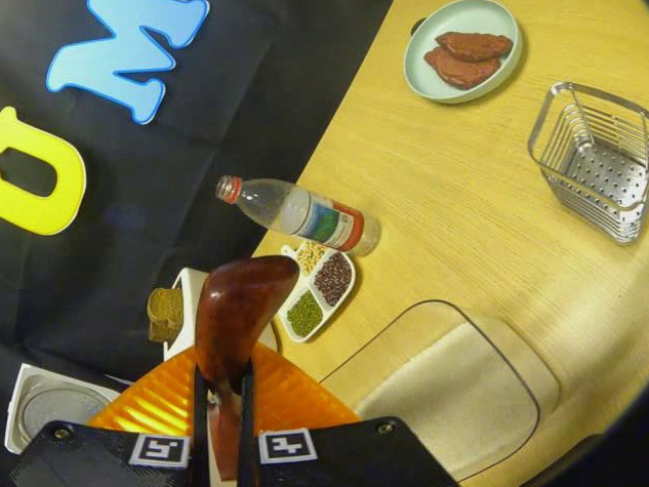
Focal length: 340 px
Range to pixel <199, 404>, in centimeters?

9.1 centimeters

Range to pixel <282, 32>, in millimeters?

584 millimeters

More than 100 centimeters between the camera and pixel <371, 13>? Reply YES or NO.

NO

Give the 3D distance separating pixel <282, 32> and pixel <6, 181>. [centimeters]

79.4 centimeters

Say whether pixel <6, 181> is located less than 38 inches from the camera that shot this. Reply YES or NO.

YES

